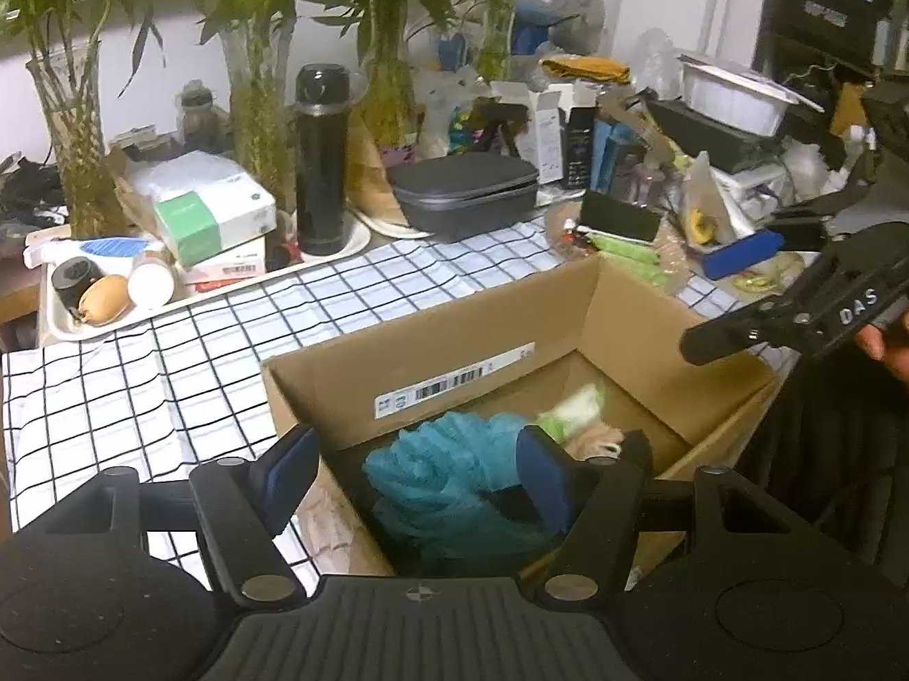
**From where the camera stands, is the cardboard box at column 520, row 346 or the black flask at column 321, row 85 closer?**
The cardboard box

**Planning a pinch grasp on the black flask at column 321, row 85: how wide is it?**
Roughly 59 mm

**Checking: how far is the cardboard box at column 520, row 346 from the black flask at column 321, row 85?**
Roughly 374 mm

